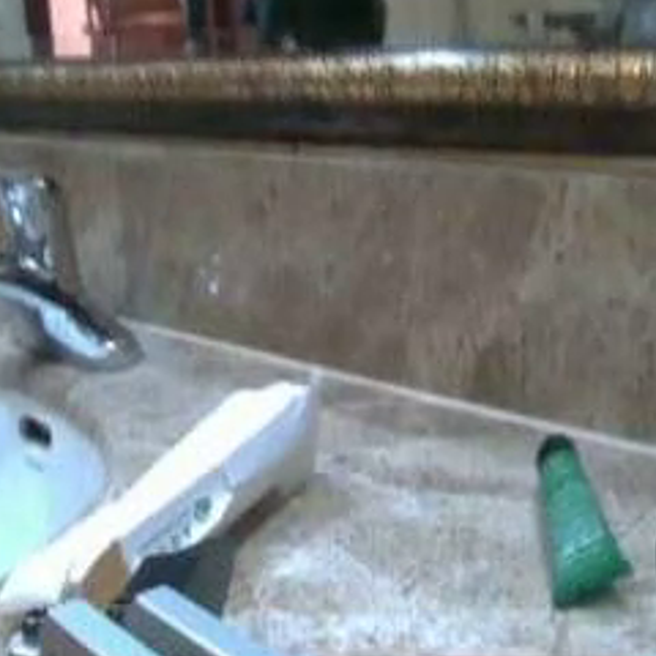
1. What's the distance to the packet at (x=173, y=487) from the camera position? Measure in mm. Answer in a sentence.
Looking through the camera, the packet at (x=173, y=487) is about 426 mm away.
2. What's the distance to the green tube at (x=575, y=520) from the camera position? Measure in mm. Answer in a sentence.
Looking through the camera, the green tube at (x=575, y=520) is about 426 mm away.
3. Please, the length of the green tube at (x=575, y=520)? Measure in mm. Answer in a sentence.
From one end to the other, the green tube at (x=575, y=520) is roughly 80 mm.
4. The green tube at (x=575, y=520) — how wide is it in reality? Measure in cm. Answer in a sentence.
The width across the green tube at (x=575, y=520) works out to 3.5 cm.
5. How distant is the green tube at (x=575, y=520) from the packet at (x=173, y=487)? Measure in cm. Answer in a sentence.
A string stretched from the packet at (x=173, y=487) to the green tube at (x=575, y=520) would measure 19.3 cm.
